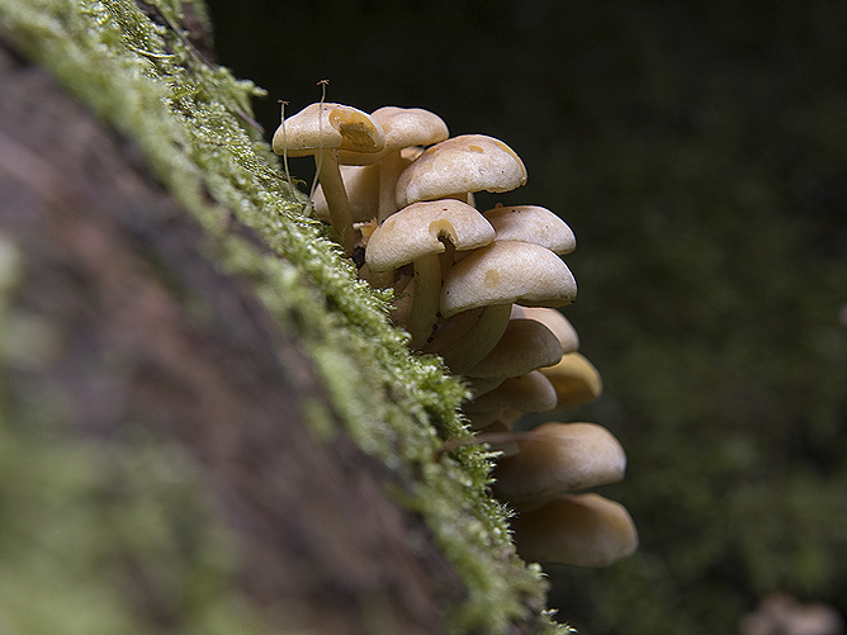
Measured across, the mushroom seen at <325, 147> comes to 0.9 inches.
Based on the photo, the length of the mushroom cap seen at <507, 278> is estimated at 1.0 inches.
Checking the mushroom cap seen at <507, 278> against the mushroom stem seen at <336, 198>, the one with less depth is the mushroom cap.
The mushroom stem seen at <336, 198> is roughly 0.2 inches across.
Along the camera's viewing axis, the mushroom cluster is 8.6 inches out.
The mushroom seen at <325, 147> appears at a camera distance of 8.6 inches.
